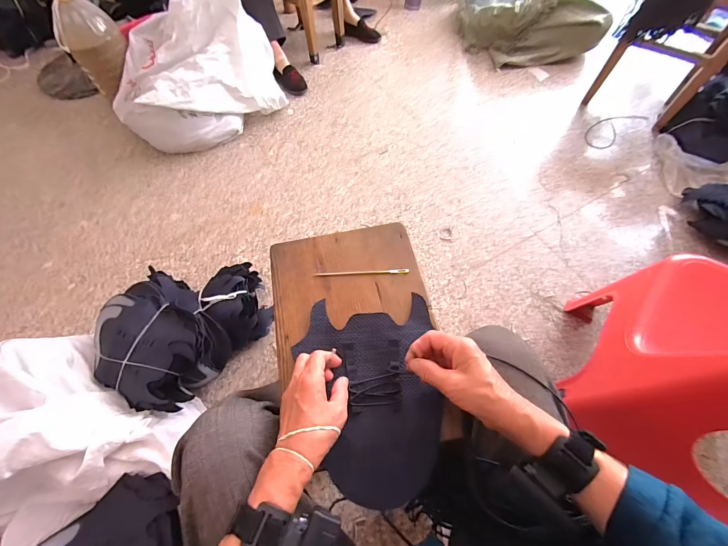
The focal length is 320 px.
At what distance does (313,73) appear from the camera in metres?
1.44

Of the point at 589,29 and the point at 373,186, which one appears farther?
the point at 589,29

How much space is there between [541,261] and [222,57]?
4.106ft

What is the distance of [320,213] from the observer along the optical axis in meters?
1.07

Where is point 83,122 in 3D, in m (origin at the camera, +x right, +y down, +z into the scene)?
(-1.154, -0.620, 1.298)

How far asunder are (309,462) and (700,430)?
1.605 feet

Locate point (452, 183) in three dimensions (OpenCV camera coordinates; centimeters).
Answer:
(31.1, -31.5, 111.5)

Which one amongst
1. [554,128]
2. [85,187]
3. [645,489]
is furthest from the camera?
[554,128]

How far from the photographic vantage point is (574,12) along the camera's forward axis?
1344 mm

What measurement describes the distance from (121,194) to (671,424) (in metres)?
1.50

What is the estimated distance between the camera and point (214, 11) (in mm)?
1062

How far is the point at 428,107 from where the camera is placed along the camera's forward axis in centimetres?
132.5

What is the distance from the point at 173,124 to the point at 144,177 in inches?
8.64

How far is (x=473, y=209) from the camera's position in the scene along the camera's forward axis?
1056mm

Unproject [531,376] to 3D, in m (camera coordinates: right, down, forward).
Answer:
(0.201, 0.125, 0.381)

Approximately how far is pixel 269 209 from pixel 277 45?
77.8cm

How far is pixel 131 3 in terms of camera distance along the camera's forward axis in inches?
63.34

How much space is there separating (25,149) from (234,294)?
1.21 meters

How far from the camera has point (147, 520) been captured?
56.1 cm

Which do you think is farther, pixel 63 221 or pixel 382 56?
pixel 382 56

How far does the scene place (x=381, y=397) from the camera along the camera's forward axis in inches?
15.83

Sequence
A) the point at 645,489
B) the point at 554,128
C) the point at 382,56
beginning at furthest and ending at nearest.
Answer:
the point at 382,56, the point at 554,128, the point at 645,489

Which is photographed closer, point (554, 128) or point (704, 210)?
point (704, 210)
